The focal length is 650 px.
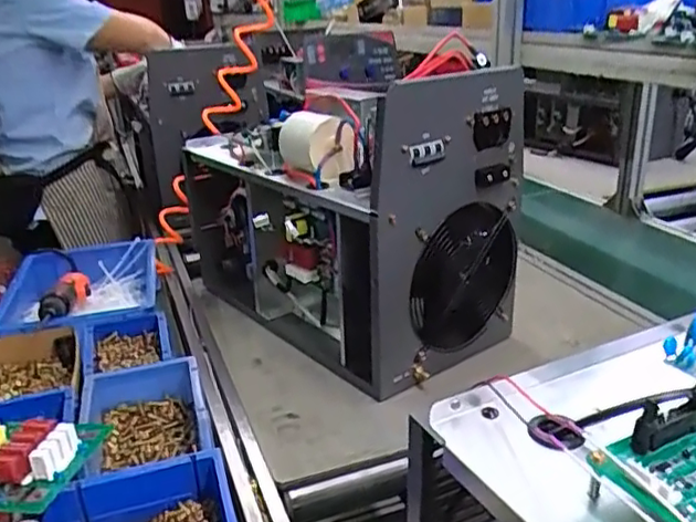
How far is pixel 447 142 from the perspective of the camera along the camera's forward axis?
2.465ft

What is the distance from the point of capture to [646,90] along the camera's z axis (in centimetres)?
129.0

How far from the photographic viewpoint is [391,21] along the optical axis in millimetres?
1627

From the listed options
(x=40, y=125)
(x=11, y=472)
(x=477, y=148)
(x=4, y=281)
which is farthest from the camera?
(x=40, y=125)

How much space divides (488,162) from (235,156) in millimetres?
417

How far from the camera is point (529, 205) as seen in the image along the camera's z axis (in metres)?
1.532

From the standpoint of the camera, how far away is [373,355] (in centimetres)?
80.7

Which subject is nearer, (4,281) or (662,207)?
(4,281)

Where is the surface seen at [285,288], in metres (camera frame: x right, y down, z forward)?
(-0.096, 0.041, 1.001)

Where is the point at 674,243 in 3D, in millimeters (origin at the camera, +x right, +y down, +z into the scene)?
(640, -34, 1280)

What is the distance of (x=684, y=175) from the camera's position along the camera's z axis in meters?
1.753

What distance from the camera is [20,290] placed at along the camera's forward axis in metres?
1.038

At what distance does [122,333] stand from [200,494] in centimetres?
34.0

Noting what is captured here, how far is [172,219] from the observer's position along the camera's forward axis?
4.234 ft

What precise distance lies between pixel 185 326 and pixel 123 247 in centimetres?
18.6

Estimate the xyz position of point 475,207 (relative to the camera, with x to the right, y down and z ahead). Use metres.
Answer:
(0.159, -0.067, 0.814)

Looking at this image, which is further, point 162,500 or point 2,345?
point 2,345

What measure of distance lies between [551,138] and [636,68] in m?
1.055

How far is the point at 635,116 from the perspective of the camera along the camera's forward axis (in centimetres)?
133.5

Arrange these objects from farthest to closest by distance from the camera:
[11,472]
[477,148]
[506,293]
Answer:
[506,293] → [477,148] → [11,472]

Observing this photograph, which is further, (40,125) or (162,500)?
(40,125)

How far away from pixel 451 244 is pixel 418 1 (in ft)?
3.132

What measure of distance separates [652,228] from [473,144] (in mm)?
735
